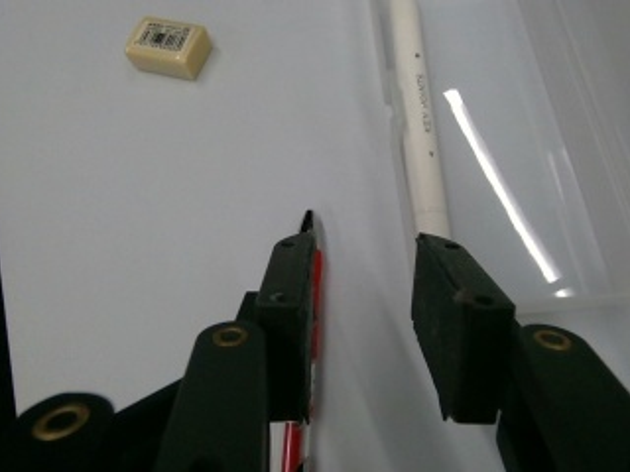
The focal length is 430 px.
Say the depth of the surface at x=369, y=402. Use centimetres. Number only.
14.0

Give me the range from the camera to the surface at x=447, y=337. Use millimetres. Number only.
79

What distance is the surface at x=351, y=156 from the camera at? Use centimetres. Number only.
17.6

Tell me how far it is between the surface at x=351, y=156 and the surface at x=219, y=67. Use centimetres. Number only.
8.1

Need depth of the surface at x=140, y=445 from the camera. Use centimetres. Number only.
6.2

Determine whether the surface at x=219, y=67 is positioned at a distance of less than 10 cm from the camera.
No

